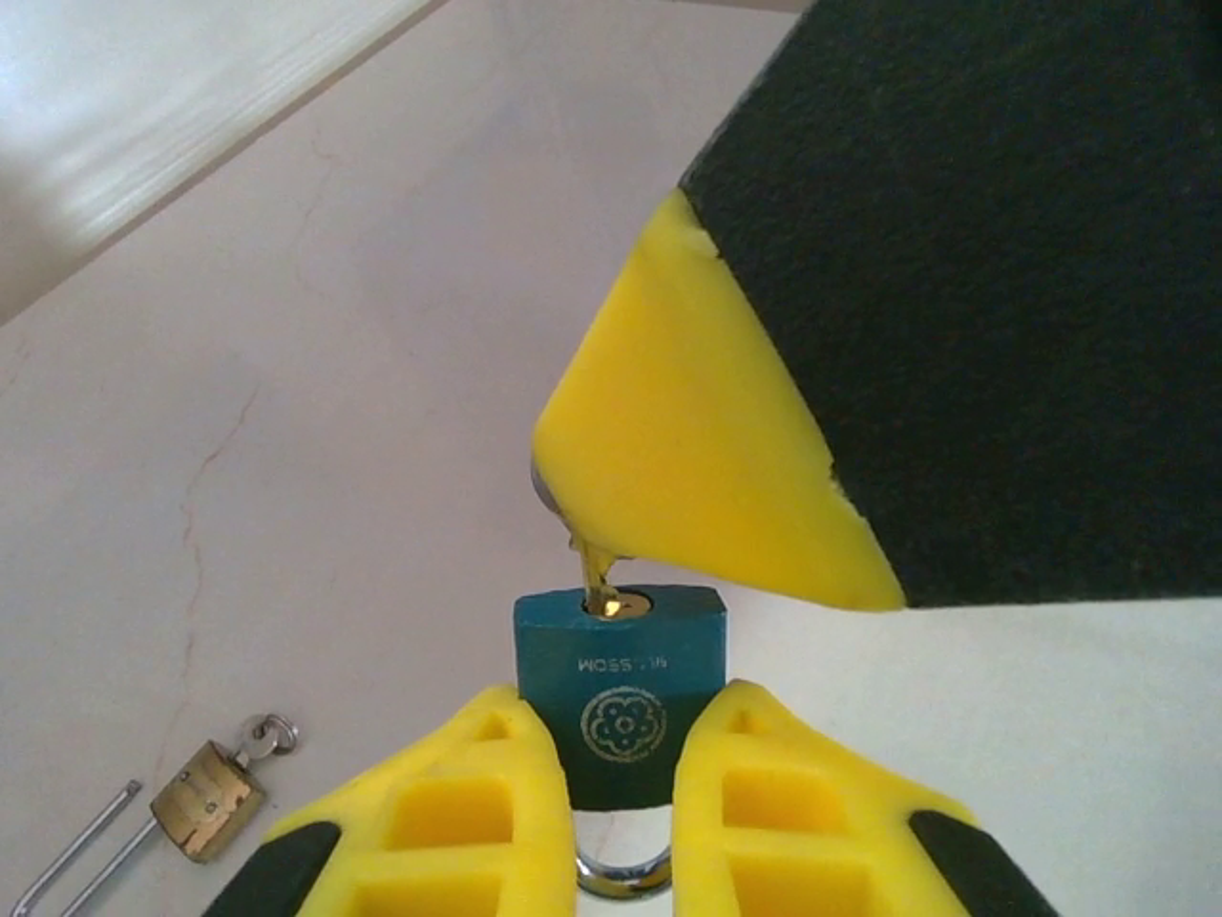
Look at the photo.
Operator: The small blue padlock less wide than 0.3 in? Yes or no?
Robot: No
